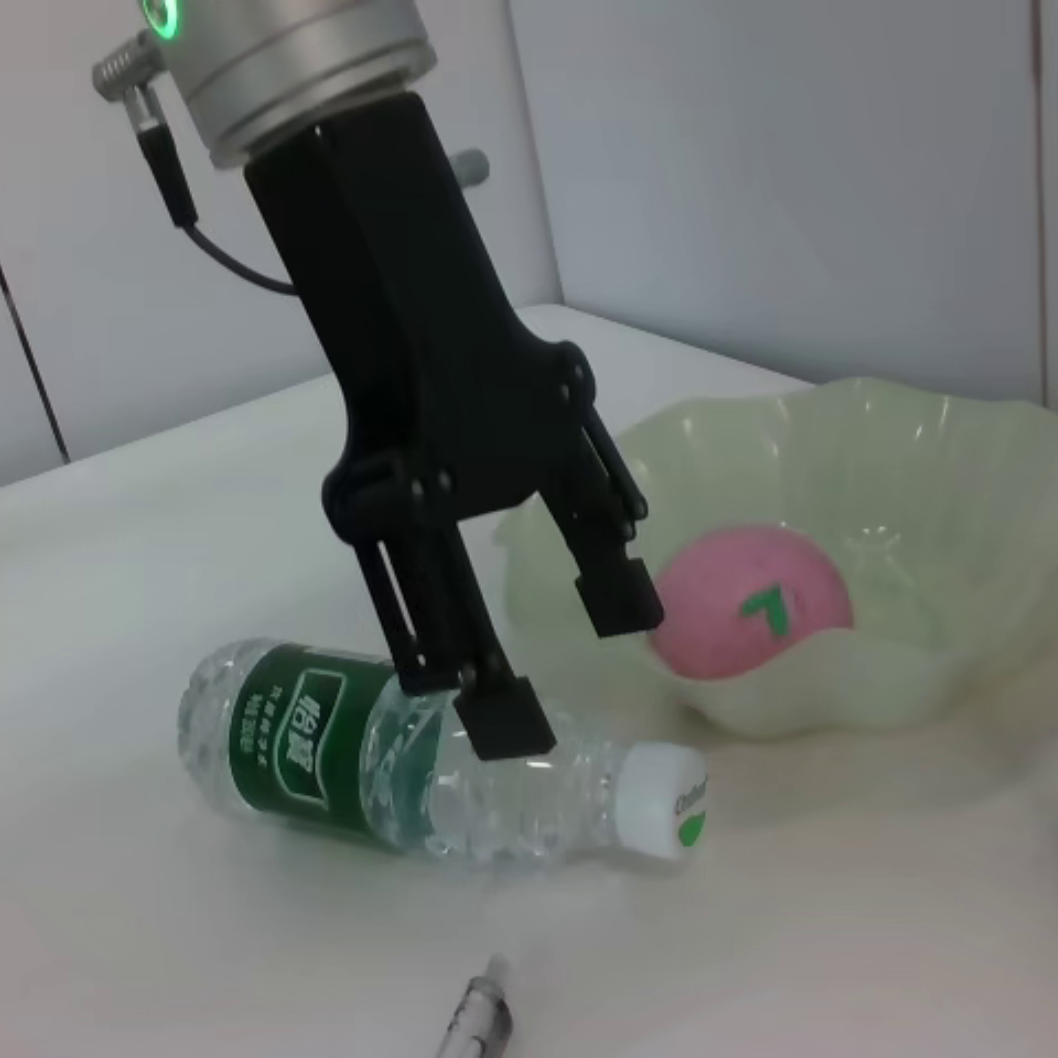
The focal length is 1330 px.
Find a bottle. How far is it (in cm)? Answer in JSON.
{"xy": [424, 761], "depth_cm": 40.5}
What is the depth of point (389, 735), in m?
0.412
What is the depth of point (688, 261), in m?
0.810
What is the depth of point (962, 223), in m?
0.609
